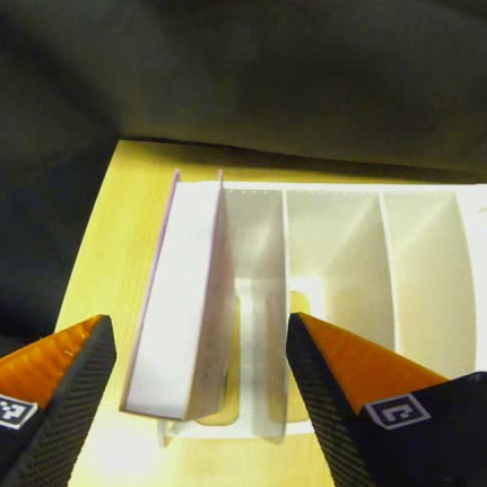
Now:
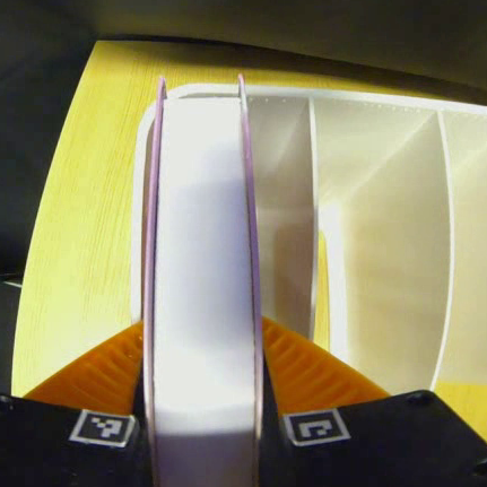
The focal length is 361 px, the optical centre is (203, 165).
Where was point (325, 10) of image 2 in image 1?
[303, 118]
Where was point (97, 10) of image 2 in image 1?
[121, 112]
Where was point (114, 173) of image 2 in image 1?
[138, 249]
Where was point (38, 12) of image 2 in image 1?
[79, 115]
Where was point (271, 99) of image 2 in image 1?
[250, 193]
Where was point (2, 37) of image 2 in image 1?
[47, 132]
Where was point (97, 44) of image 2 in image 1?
[120, 143]
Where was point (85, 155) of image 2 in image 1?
[113, 234]
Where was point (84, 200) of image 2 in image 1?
[112, 270]
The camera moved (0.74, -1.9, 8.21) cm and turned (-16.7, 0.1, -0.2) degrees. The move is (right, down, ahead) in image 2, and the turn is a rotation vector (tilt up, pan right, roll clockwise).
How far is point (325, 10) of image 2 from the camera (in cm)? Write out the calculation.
Same point in image 1: (303, 118)
Lens distortion: too large to triangulate
Depth ~ 25.0 cm
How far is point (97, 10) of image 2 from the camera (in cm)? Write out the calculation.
Same point in image 1: (121, 112)
Lens distortion: too large to triangulate
Depth ~ 28.7 cm
